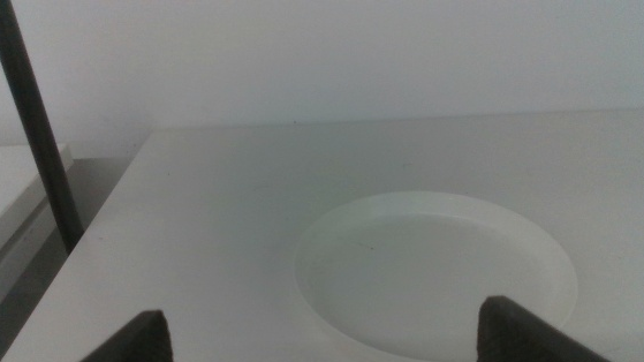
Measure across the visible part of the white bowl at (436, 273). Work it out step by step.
True size ≈ 18.8 cm
Opposite edges: (296, 276), (576, 276)
Size in pixels = 576 - 296 = 280 px
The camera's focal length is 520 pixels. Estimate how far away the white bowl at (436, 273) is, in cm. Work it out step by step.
Depth = focal length · true size / size in pixels = 520 · 18.8 / 280 = 34.9 cm
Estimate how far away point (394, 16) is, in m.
0.570
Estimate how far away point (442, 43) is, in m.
0.583
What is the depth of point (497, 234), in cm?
41.6
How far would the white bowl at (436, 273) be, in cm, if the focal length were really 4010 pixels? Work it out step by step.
Depth = focal length · true size / size in pixels = 4010 · 18.8 / 280 = 269.2 cm
